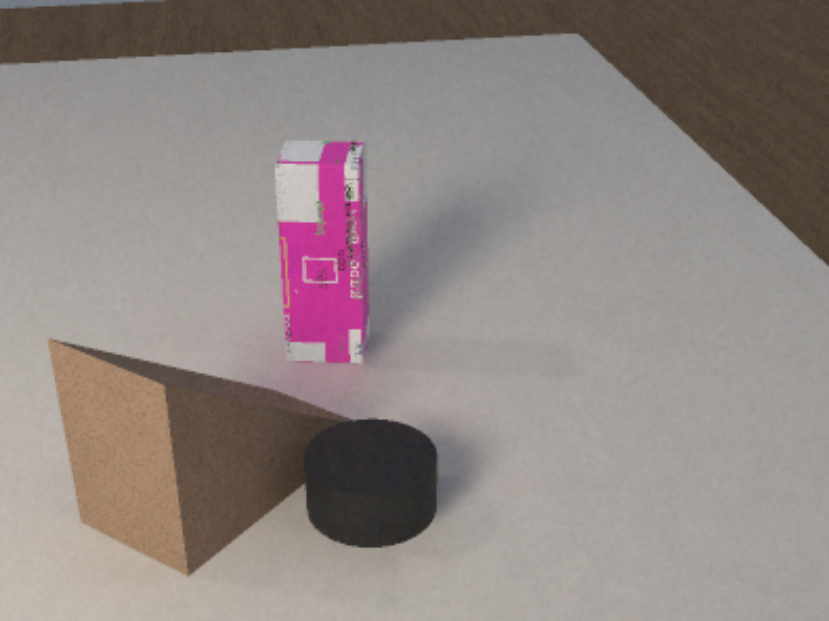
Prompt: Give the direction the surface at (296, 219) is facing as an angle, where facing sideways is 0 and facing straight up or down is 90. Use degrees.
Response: 0

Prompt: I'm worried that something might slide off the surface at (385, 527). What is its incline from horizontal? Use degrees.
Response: 90

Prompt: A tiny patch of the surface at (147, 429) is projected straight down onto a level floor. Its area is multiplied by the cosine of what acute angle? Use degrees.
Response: 90

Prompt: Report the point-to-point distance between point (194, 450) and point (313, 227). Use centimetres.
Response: 15.1

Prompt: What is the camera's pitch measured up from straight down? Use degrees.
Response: 62

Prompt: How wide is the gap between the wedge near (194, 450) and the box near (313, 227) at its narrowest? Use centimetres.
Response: 2.6

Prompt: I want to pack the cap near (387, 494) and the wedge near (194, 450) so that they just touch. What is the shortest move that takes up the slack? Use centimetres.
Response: 0.6

